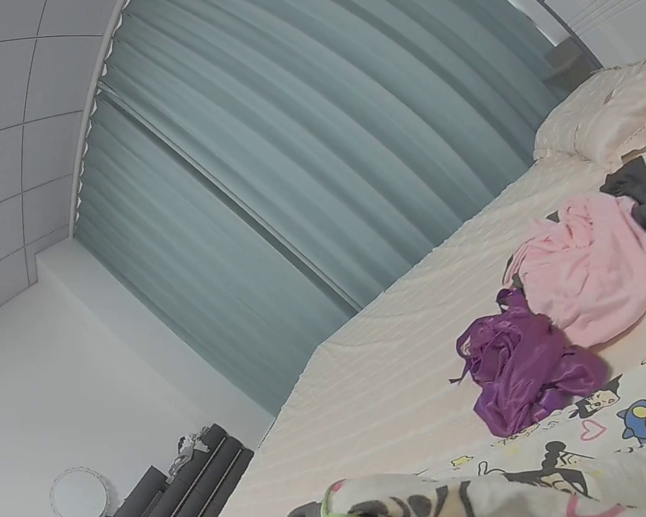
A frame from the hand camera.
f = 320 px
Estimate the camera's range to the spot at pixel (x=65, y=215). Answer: Close to 2630mm.
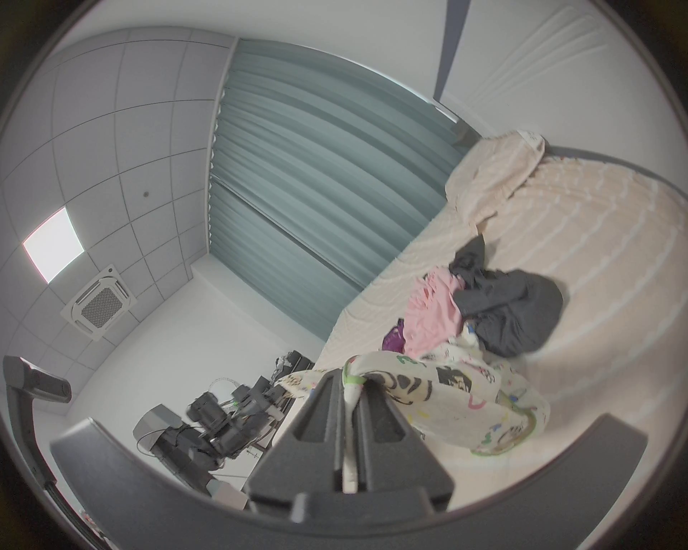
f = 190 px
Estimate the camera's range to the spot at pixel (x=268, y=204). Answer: Close to 1955mm.
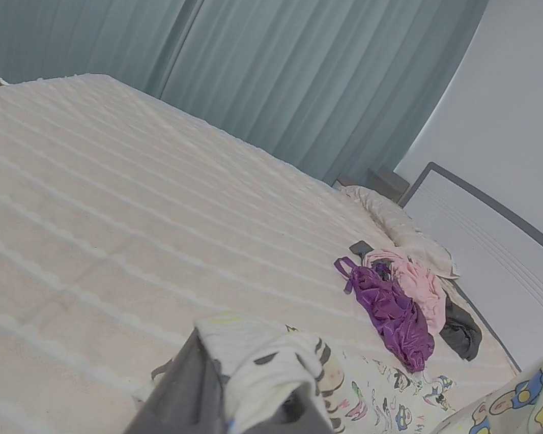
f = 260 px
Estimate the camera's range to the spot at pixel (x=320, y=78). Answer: Close to 1493mm.
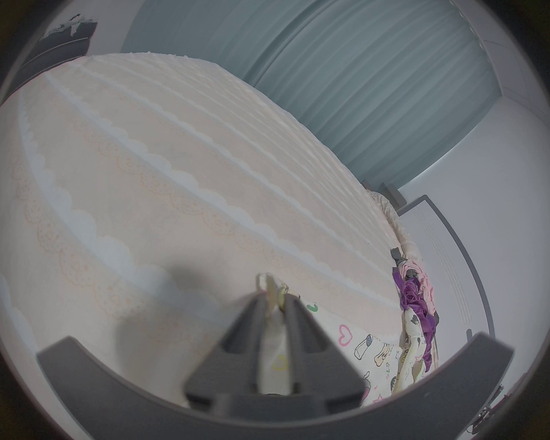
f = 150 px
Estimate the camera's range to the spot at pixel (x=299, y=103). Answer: Close to 945mm.
